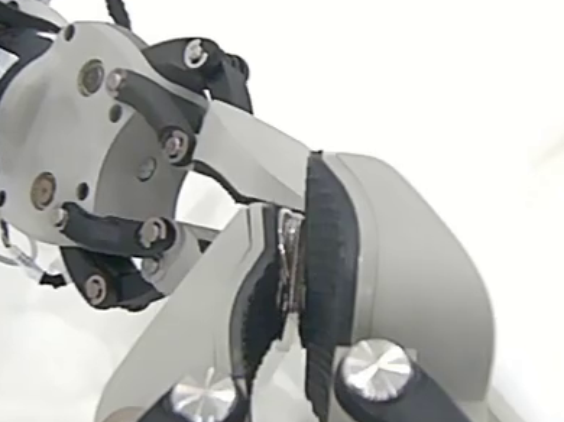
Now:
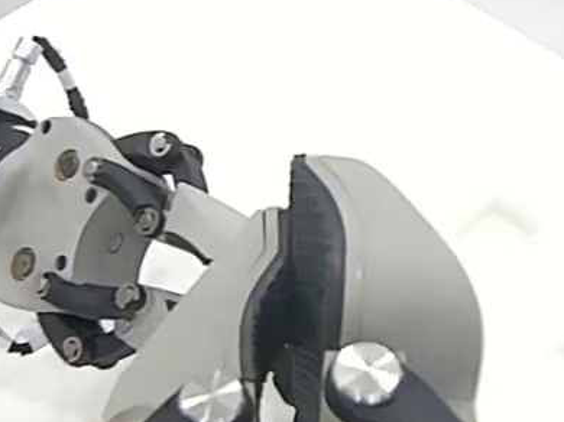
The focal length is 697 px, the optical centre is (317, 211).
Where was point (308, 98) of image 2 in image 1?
[367, 10]
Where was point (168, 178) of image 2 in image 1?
[205, 94]
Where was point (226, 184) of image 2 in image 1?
[275, 104]
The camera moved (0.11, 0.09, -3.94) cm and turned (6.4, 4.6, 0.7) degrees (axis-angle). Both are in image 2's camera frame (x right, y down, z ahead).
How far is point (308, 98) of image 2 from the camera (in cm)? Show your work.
Same point in image 1: (367, 10)
Lens distortion: small
With the camera's turn undone = (367, 10) rotated by (-6.4, -4.6, -0.7) degrees = (308, 92)
Parallax in y = 92 - 98 = -6 px, too small to triangulate
Estimated depth ≈ 49.6 cm
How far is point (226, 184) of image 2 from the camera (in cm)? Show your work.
Same point in image 1: (275, 104)
Lens distortion: small
With the camera's turn undone = (275, 104) rotated by (-6.4, -4.6, -0.7) degrees = (218, 183)
Parallax in x = 218 - 226 = -8 px, too small to triangulate
Estimated depth ≈ 46.7 cm
